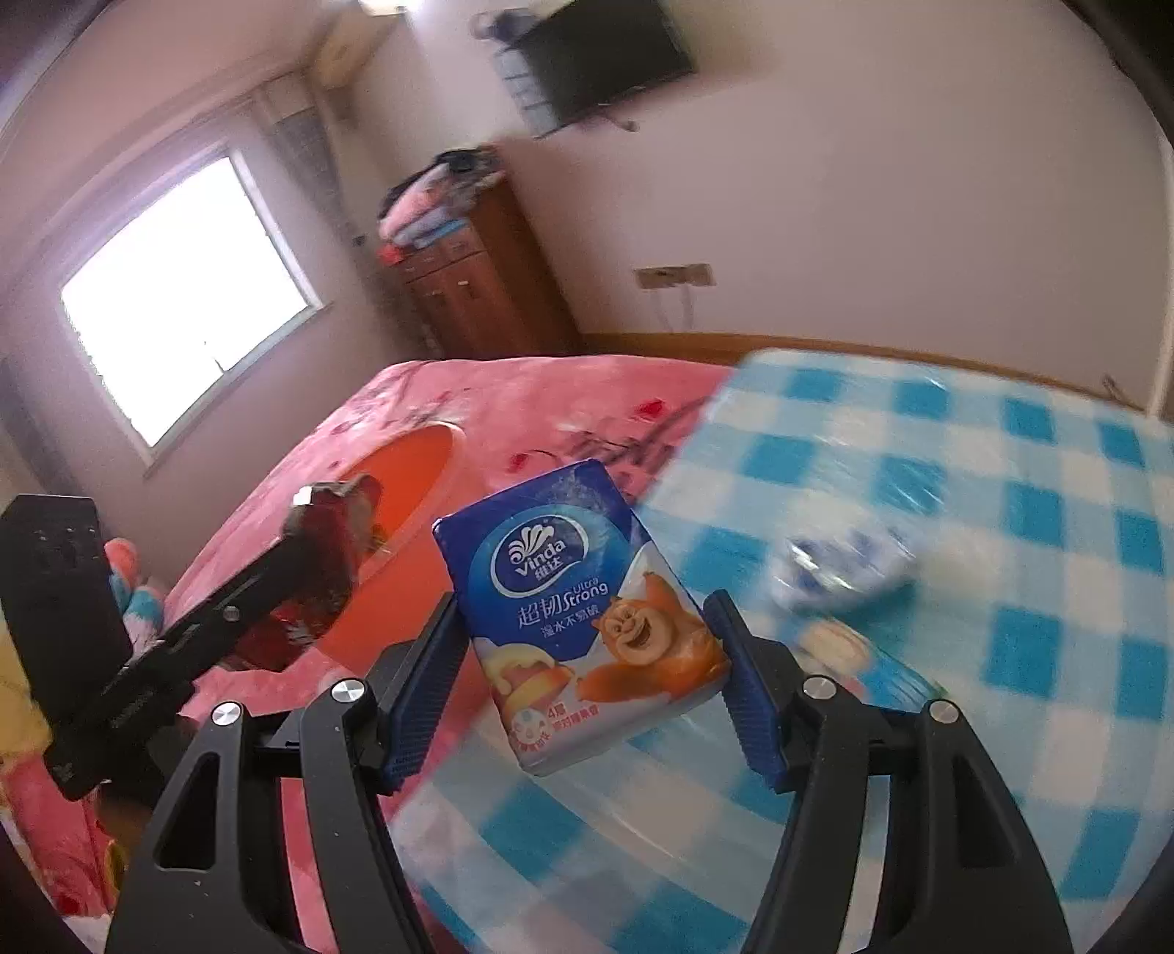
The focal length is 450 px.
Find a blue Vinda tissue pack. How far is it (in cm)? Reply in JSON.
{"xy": [578, 616], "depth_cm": 10.0}
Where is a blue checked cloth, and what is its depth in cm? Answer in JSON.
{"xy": [954, 500], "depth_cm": 25.1}
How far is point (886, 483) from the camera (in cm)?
29.1
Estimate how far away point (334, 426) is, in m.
1.427
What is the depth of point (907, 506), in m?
0.269
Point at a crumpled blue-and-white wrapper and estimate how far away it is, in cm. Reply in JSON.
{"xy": [844, 568], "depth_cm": 24.0}
